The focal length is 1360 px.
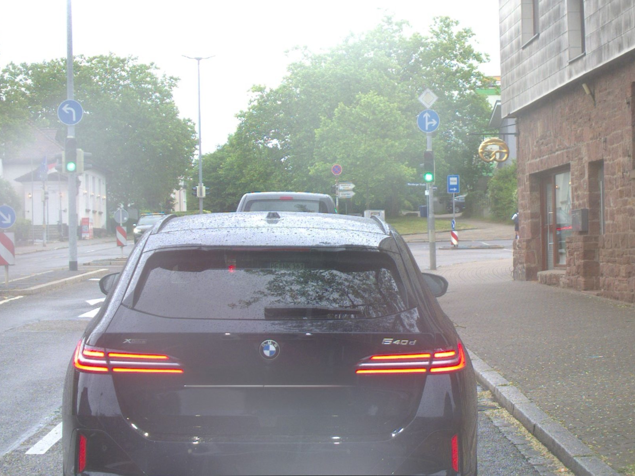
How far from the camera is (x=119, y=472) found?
17.8 ft

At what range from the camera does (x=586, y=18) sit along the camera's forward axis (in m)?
21.4

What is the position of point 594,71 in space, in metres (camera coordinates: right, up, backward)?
(4.21, 2.52, -20.64)

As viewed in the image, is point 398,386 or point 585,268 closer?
point 398,386

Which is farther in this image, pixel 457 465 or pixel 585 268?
pixel 585 268

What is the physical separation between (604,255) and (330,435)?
1660cm

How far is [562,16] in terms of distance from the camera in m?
22.7

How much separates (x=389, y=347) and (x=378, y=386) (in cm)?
18

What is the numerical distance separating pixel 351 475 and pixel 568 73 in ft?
57.8

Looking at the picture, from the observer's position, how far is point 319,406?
5.42m

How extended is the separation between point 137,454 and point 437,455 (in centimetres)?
121

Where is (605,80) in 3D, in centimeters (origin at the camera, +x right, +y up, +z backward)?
(445, 242, -2102)

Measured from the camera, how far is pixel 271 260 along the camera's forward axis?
5565 mm

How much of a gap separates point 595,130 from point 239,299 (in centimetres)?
1692

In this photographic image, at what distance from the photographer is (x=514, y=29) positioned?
88.8ft

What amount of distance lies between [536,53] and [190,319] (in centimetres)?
2010

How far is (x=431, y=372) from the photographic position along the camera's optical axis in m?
5.48

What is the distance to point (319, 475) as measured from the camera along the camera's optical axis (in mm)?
5446

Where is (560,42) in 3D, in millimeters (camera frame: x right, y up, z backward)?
(4086, 3257, -22783)

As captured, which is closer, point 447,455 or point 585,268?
point 447,455

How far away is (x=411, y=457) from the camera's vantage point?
548 cm
